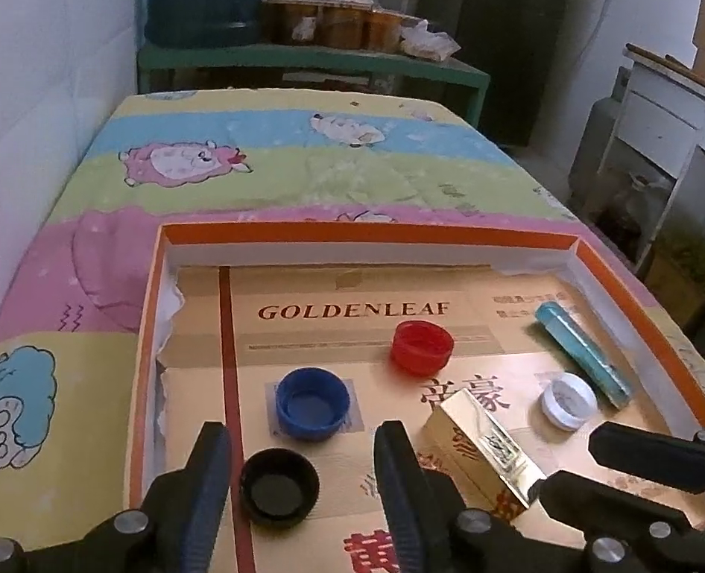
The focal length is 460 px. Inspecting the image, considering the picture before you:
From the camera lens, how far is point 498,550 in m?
0.069

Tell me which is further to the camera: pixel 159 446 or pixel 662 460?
pixel 159 446

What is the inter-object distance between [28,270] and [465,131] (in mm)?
553

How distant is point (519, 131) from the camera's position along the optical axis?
2188 mm

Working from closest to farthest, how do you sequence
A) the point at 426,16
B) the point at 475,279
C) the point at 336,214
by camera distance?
the point at 475,279 → the point at 336,214 → the point at 426,16

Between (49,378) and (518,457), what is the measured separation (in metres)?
0.218

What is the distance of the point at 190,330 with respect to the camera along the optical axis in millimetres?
219

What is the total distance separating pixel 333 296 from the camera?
0.858ft

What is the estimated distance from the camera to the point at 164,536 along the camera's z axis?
2.72 inches

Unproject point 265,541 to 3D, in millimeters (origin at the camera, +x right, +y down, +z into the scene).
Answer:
(-30, 93, 146)

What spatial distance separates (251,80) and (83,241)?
4.127 ft

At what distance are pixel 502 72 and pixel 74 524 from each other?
2.284 m

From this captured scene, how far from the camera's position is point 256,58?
2.801 feet

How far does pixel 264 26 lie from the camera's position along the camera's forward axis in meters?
0.893

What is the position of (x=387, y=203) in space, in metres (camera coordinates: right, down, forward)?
(0.030, -0.069, 0.372)

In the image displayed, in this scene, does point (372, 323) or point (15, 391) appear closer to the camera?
point (15, 391)

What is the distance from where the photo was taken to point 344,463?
0.177 m

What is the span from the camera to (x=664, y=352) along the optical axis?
24.1 cm

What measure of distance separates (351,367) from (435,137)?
0.411m

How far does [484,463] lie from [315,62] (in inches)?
36.08

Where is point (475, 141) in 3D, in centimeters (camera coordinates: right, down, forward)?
(16.3, -18.9, 56.5)

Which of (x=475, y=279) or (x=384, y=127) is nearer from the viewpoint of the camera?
(x=475, y=279)

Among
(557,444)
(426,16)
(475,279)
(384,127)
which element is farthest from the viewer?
(426,16)
